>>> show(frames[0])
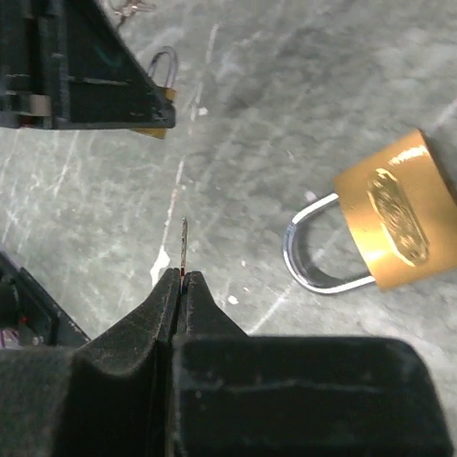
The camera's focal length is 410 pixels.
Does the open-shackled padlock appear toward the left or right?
right

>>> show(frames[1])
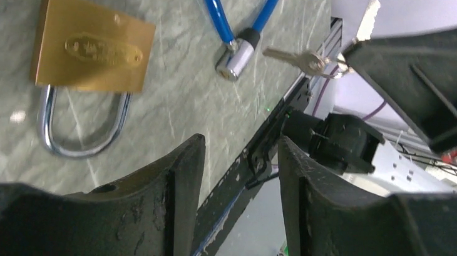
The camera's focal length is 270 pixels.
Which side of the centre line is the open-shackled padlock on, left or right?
left

